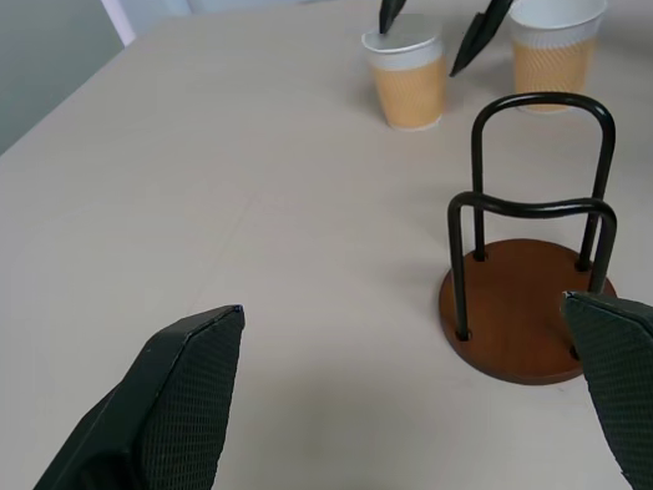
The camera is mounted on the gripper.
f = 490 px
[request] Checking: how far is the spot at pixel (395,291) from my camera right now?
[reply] Close to 12.6 in.
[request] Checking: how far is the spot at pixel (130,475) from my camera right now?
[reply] Close to 2.4 in.
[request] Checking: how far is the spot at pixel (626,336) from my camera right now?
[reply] Close to 3.1 in.
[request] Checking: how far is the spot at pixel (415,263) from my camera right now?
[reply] Close to 13.0 in.
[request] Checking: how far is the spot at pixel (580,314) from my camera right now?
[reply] Close to 3.8 in.
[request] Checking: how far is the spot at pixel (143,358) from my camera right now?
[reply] Close to 3.0 in.
